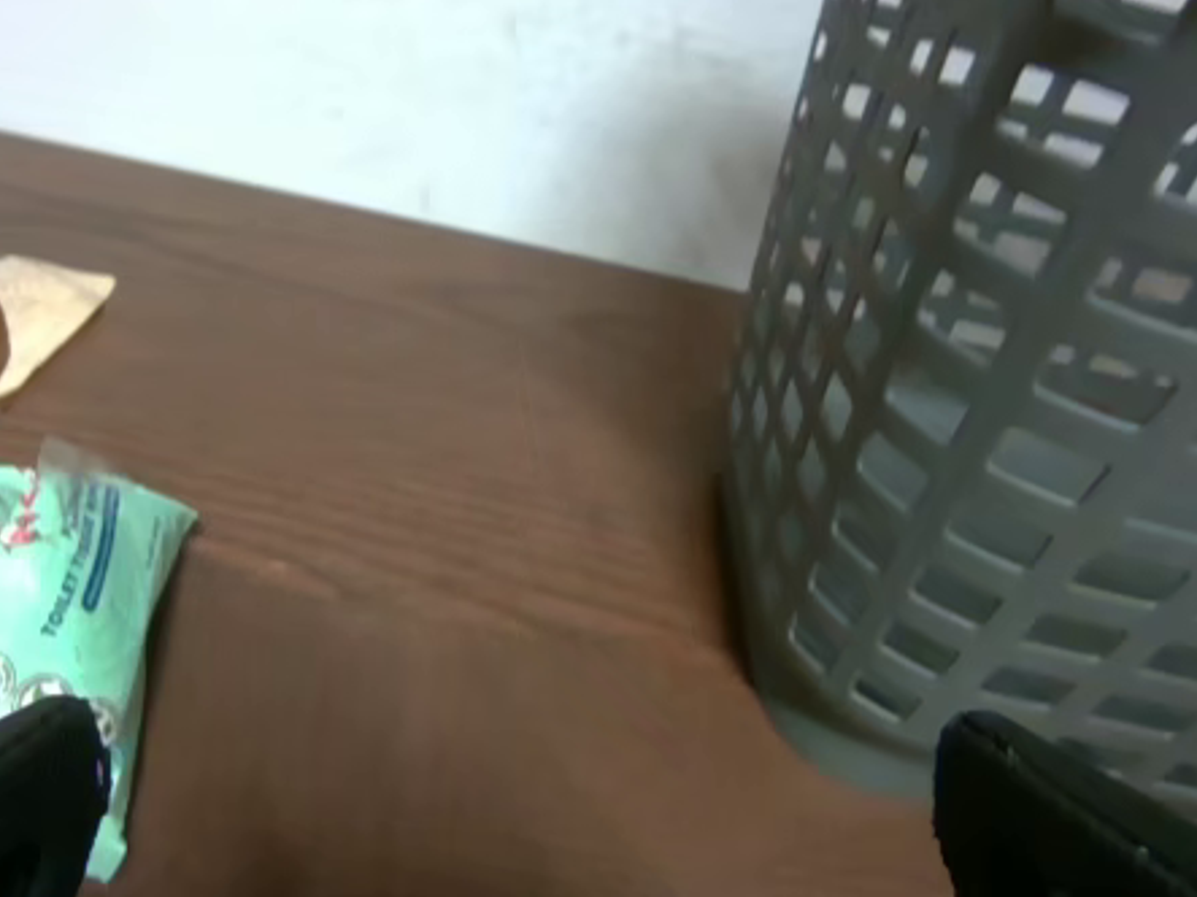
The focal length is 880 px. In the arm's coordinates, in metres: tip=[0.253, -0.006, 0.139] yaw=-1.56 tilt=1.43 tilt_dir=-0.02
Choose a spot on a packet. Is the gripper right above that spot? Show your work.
Packet: at (39, 641)
Going straight down, the gripper lands: below the picture
Gap right in the picture ≈ -0.101 m
Gap up in the picture ≈ 0.094 m
Picture right, in the arm's axes = (cos(yaw), sin(yaw)) = (cos(-1.56), sin(-1.56)) = (0.011, -1.000)
Picture up, in the arm's axes = (-sin(yaw), cos(yaw)) = (1.000, 0.011)
Move = gap right × picture right + gap up × picture up = -0.101 × (0.011, -1.000) + 0.094 × (1.000, 0.011) = (0.093, 0.102) m
New position = tip + move = (0.253, -0.006) + (0.093, 0.102) = (0.346, 0.096) m
Length of the move = √(0.093² + 0.102²) = 0.138 m
Lined up (within 0.02 m)? 0.138 ≥ 0.02, so no
